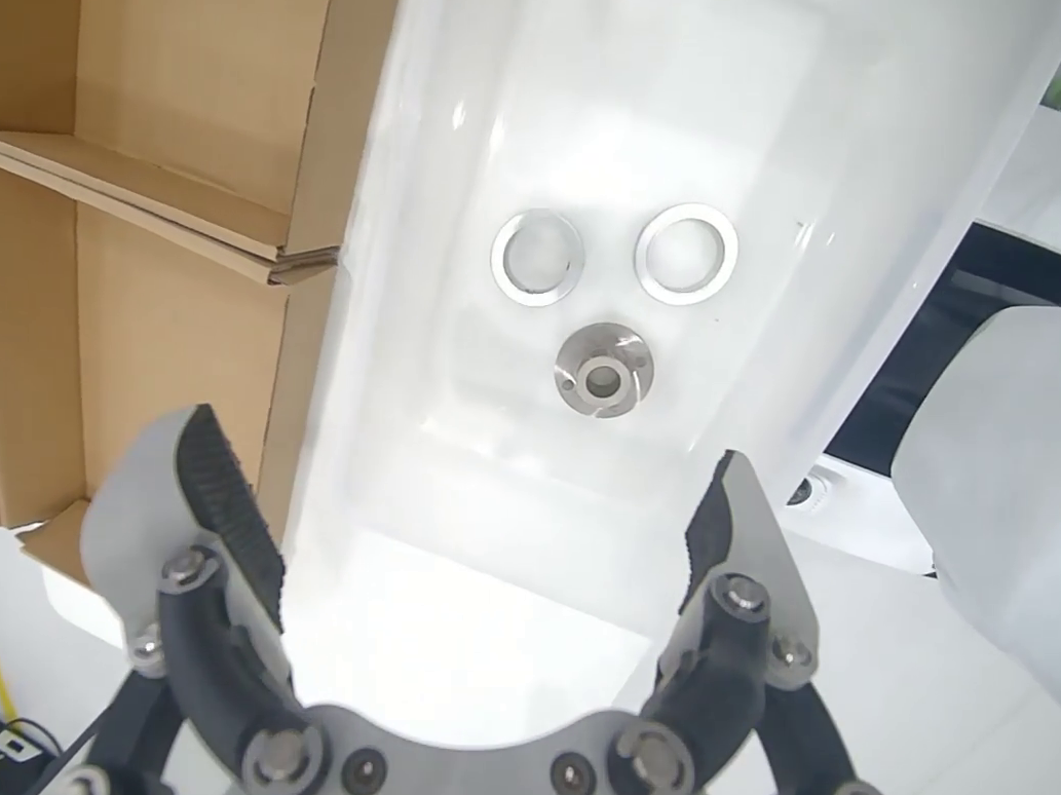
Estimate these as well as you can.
<question>For my lab report, what is the width of the silver flanged hub at column 604, row 362? Report lengths in cm. A rough figure will do.</question>
<answer>~5cm</answer>
<question>Depth of the silver flanged hub at column 604, row 362 from the viewer? Report lengths in cm. A rough figure will do.</question>
<answer>~27cm</answer>
<question>How far is the cardboard box from where the picture was taken? Report lengths in cm. A rough figure will do.</question>
<answer>~28cm</answer>
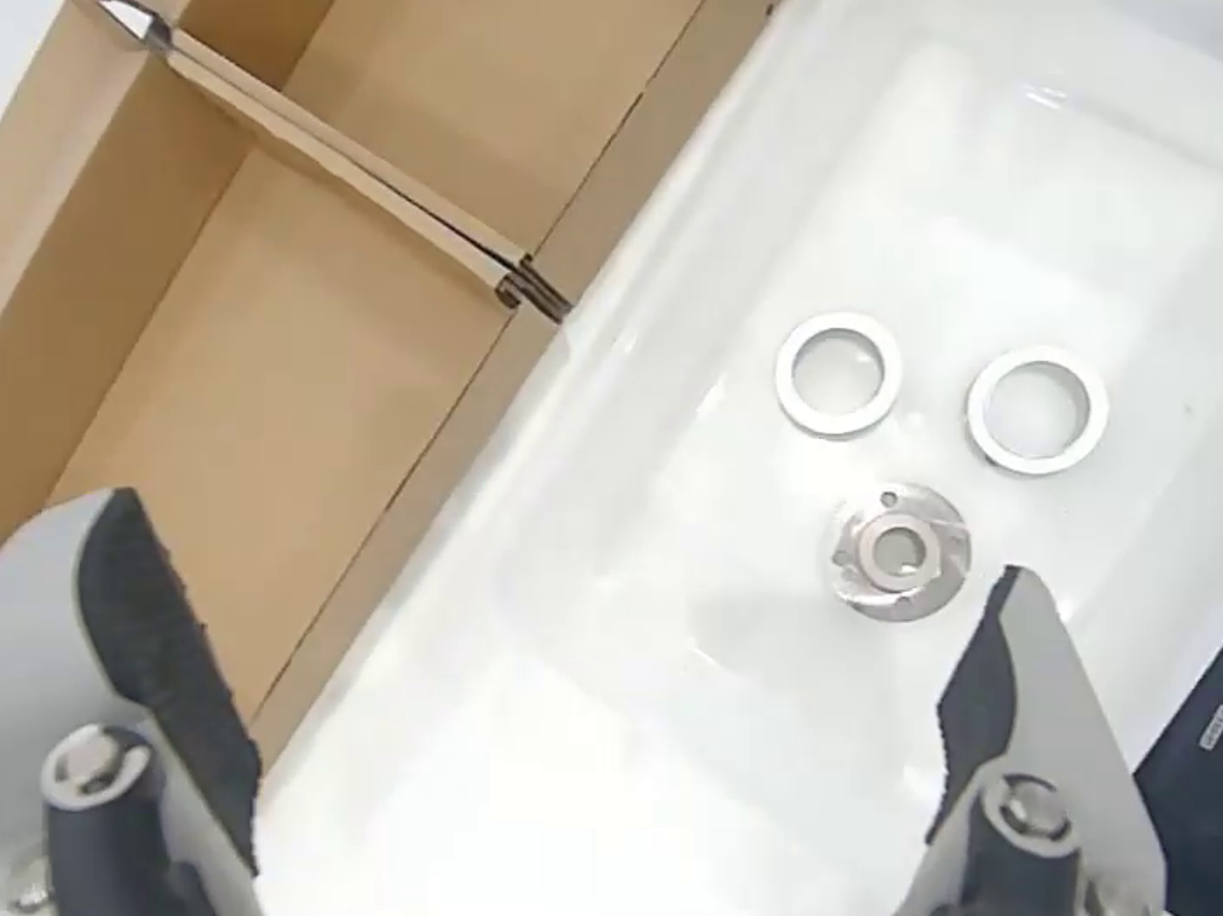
<question>Depth of the silver flanged hub at column 901, row 550 from the viewer? Report lengths in cm. A rough figure will do.</question>
<answer>~32cm</answer>
<question>How far is the brown cardboard box from where the picture was taken? Report lengths in cm. A rough figure will do.</question>
<answer>~42cm</answer>
